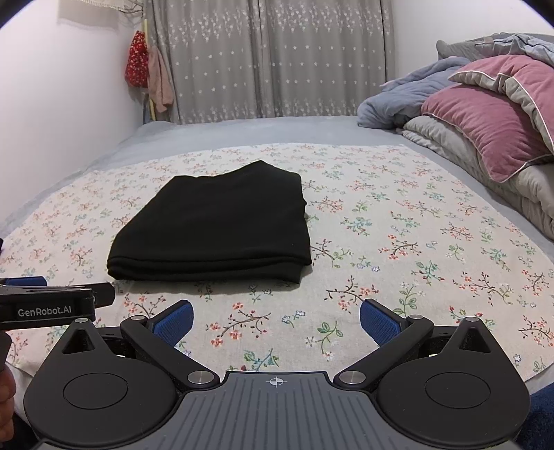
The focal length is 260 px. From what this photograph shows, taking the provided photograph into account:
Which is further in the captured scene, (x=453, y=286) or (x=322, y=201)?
(x=322, y=201)

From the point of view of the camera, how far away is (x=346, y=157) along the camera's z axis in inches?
24.10

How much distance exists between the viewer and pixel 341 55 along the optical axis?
1.850 meters

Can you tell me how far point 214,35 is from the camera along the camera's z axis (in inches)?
68.89

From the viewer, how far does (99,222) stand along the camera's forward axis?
1.364ft

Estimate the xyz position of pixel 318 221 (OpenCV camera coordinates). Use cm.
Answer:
(5.3, -2.5, 35.5)

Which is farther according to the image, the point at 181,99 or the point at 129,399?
the point at 181,99

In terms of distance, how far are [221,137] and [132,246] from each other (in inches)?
31.53

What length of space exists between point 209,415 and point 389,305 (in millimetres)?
216

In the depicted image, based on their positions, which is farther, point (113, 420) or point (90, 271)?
point (90, 271)

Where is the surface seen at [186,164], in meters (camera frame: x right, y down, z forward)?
(-0.250, -0.201, 0.643)

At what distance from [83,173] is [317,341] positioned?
101.6 centimetres

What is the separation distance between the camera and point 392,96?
881 mm

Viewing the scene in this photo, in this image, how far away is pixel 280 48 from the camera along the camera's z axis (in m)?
1.836

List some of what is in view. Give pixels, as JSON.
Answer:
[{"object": "grey bed", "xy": [207, 135]}]

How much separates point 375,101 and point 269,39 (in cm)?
154.0

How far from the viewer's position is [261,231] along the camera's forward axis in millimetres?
288

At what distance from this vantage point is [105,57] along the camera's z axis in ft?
4.597
